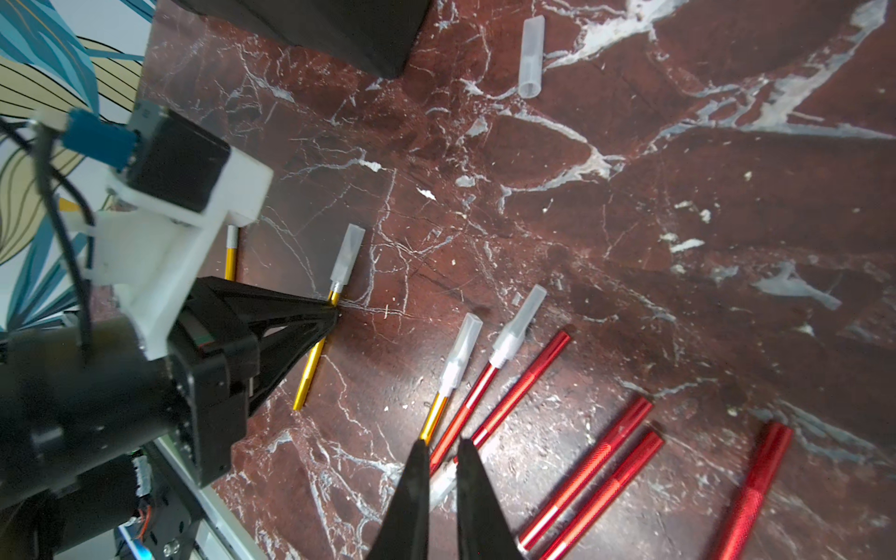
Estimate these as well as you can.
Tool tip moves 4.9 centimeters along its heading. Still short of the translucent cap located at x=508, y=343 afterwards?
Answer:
Yes
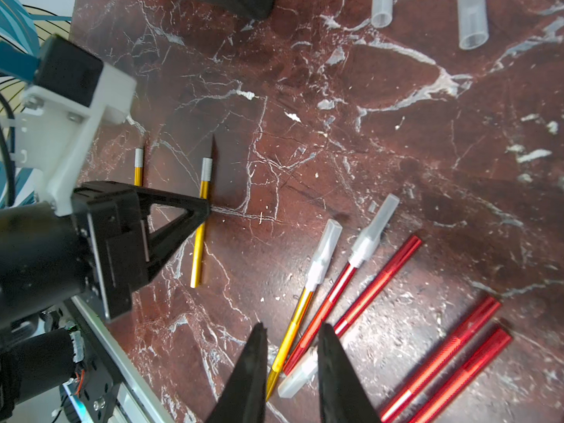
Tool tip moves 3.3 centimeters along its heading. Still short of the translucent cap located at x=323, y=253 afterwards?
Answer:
Yes
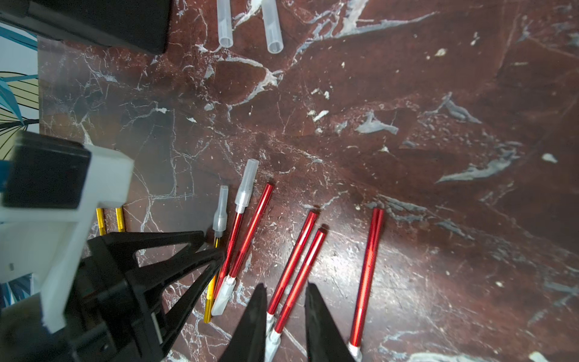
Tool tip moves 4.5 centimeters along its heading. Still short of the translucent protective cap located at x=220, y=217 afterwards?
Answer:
Yes
